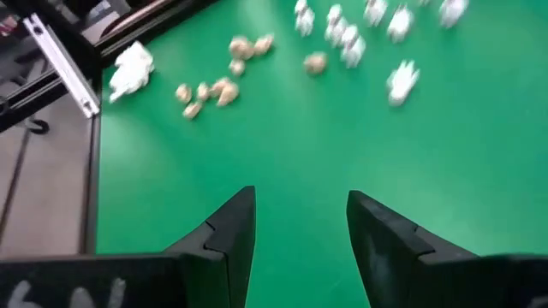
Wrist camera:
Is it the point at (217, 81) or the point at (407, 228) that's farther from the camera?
The point at (217, 81).
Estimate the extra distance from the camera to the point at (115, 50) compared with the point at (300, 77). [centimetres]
16.1 cm.
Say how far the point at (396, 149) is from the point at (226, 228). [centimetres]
17.2 cm.
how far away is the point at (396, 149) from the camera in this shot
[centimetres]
20.9 cm.
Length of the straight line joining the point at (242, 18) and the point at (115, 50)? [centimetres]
22.2 cm.
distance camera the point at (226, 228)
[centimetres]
7.3 cm.
